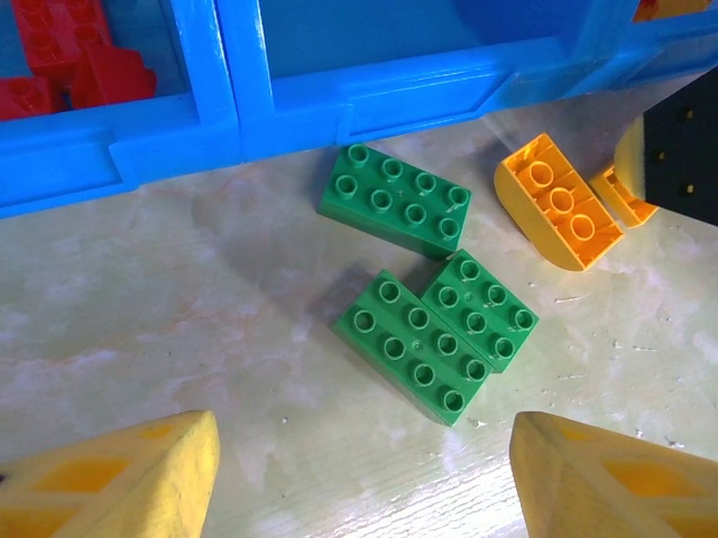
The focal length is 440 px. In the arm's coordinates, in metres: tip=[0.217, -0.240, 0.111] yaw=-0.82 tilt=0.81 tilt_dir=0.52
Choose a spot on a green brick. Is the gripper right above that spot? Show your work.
Green brick: at (379, 195)
Spot straight below the gripper: (310, 397)
Error right in the image ≈ 0.023 m
Error up in the image ≈ 0.085 m
Image right, in the arm's axes = (cos(yaw), sin(yaw)) = (cos(-0.82), sin(-0.82)) = (0.682, -0.731)
Image up, in the arm's axes = (-sin(yaw), cos(yaw)) = (0.731, 0.682)
Move = error right × image right + error up × image up = 0.023 × (0.682, -0.731) + 0.085 × (0.731, 0.682) = (0.078, 0.041) m
Goal = tip + move = (0.217, -0.240) + (0.078, 0.041) = (0.295, -0.199) m
Distance to move = √(0.078² + 0.041²) = 0.088 m
Lined up (within 0.02 m)? 0.088 ≥ 0.02, so no
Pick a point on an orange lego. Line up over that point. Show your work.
Orange lego: at (552, 204)
Spot straight below the gripper: (310, 397)
Error right in the image ≈ 0.109 m
Error up in the image ≈ 0.090 m
Image right, in the arm's axes = (cos(yaw), sin(yaw)) = (cos(-0.82), sin(-0.82)) = (0.682, -0.731)
Image up, in the arm's axes = (-sin(yaw), cos(yaw)) = (0.731, 0.682)
Move = error right × image right + error up × image up = 0.109 × (0.682, -0.731) + 0.090 × (0.731, 0.682) = (0.140, -0.018) m
Goal = tip + move = (0.217, -0.240) + (0.140, -0.018) = (0.357, -0.258) m
Distance to move = √(0.140² + (-0.018)²) = 0.141 m
Lined up already (within 0.02 m)? 0.141 ≥ 0.02, so no
